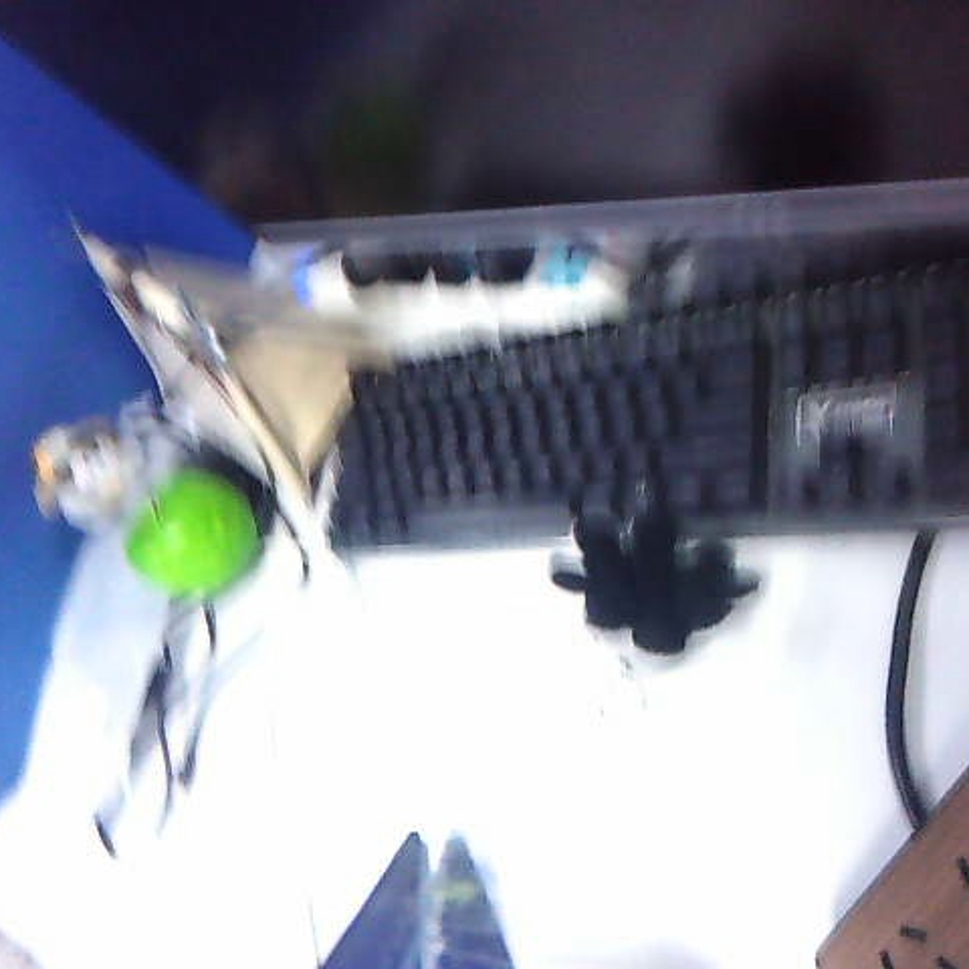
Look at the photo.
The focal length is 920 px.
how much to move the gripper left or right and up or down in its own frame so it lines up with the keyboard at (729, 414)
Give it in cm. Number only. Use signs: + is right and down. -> +10, +12
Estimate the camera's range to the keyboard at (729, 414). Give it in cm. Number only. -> 43
